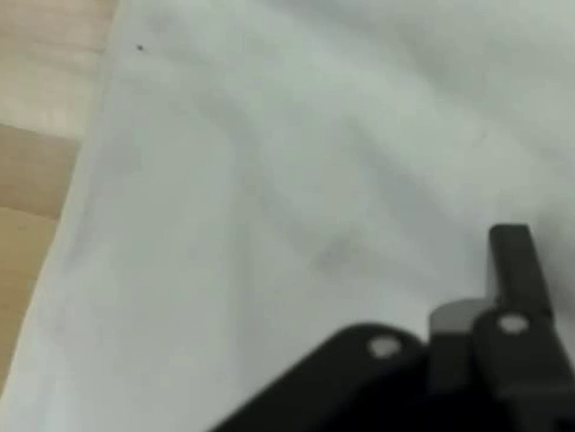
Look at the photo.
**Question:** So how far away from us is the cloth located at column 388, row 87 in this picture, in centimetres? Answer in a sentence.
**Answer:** The camera sees the cloth located at column 388, row 87 at a depth of 20.5 centimetres.

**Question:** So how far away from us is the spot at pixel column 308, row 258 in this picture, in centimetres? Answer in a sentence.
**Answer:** The camera sees the spot at pixel column 308, row 258 at a depth of 22.7 centimetres.

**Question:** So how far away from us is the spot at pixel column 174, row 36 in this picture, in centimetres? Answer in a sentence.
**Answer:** The camera sees the spot at pixel column 174, row 36 at a depth of 22.8 centimetres.

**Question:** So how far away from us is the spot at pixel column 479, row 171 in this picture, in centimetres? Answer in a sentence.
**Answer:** The camera sees the spot at pixel column 479, row 171 at a depth of 20.0 centimetres.

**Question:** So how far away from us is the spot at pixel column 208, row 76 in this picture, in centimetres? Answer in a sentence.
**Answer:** The camera sees the spot at pixel column 208, row 76 at a depth of 22.6 centimetres.

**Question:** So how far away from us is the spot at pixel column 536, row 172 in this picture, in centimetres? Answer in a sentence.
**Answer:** The camera sees the spot at pixel column 536, row 172 at a depth of 19.4 centimetres.

